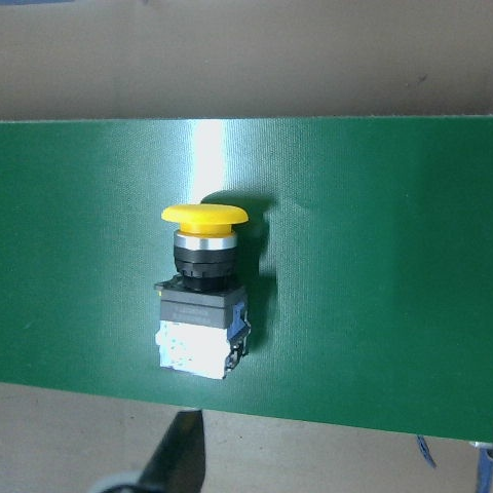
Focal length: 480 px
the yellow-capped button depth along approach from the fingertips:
6.0 cm
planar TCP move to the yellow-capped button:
5.9 cm to the left; 6.3 cm up
